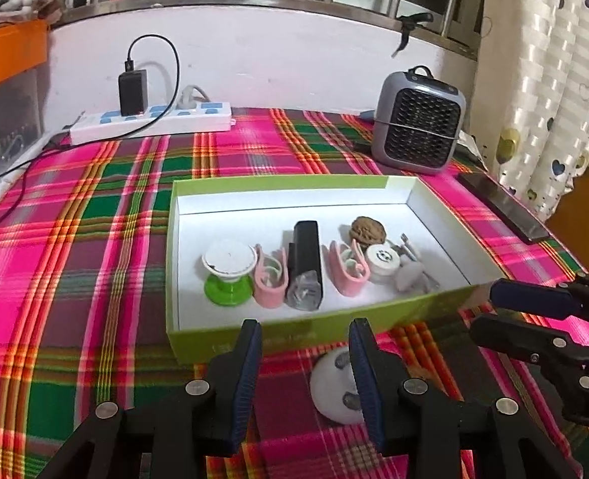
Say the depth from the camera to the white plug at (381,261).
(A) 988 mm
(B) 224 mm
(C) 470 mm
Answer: (B) 224 mm
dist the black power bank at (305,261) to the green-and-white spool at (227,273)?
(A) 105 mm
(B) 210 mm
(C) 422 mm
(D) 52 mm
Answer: (D) 52 mm
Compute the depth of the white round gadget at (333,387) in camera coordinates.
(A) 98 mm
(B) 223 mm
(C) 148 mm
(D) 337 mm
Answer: (C) 148 mm
